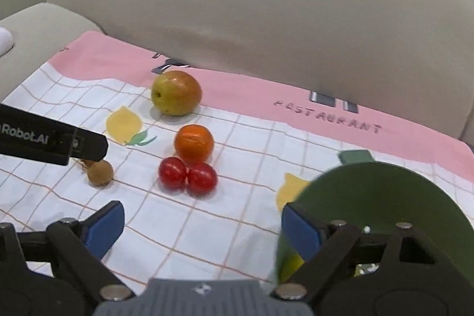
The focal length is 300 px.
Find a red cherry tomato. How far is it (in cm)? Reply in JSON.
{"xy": [172, 171], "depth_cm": 30.1}
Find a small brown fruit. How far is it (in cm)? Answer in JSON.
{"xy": [101, 171], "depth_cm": 30.0}
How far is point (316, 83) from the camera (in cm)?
48.1
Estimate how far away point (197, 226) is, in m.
0.278
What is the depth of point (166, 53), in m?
0.567
